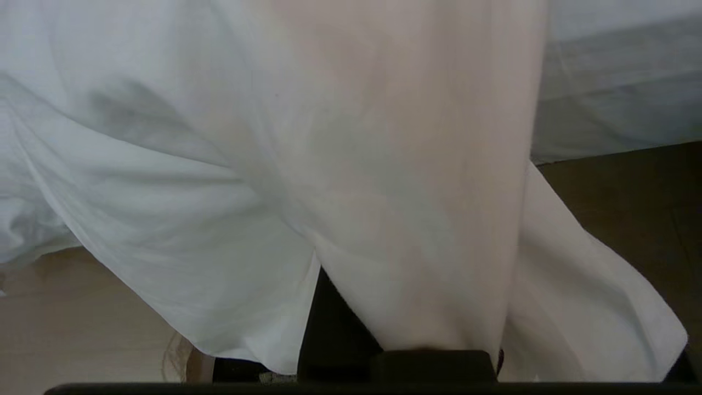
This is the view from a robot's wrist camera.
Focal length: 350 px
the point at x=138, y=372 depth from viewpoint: 108 cm
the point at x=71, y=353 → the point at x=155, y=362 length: 38 cm
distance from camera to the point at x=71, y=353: 119 cm
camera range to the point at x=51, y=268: 127 cm
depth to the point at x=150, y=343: 108 cm
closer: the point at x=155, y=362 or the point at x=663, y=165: the point at x=663, y=165
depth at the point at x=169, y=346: 105 cm
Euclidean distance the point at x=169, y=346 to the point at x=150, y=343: 7 cm
